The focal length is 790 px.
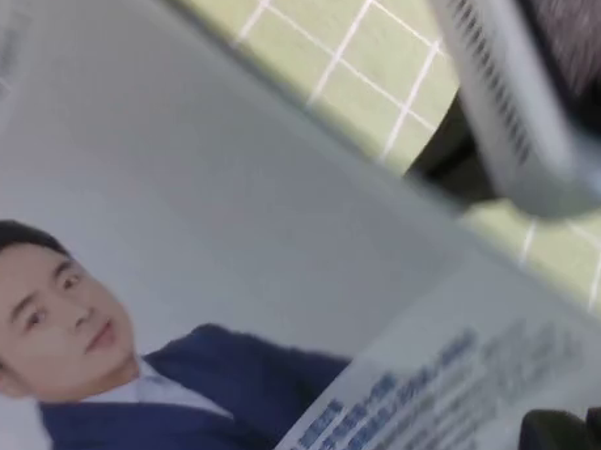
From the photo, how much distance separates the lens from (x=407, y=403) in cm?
32.6

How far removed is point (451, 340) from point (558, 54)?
206 millimetres

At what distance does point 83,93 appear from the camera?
0.332m

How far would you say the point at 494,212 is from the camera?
397mm

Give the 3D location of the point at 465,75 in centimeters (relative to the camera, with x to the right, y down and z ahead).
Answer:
(3.6, -3.3, 17.7)

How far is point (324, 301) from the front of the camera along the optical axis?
333mm

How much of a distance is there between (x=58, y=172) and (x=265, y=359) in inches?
4.33

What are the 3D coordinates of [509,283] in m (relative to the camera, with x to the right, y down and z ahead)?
(0.100, 0.028, 0.381)

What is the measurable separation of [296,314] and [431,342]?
2.52 inches

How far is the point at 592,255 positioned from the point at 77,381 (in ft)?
0.874

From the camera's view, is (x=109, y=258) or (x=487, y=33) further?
(x=109, y=258)

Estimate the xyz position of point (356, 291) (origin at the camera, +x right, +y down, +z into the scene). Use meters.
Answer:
(0.024, 0.029, 0.342)

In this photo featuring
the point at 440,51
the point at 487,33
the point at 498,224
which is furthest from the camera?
the point at 440,51

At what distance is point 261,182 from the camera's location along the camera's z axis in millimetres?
349

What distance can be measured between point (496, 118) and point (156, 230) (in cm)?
18.1

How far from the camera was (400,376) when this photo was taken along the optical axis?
1.086 ft

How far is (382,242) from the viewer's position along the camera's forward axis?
361mm

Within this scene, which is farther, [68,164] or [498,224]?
[498,224]

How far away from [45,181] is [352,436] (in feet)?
0.514

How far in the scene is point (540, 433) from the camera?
4.08 inches

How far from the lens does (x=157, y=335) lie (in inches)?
11.64

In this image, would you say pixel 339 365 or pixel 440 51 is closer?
pixel 339 365

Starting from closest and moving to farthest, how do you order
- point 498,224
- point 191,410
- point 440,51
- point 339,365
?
point 191,410, point 339,365, point 498,224, point 440,51
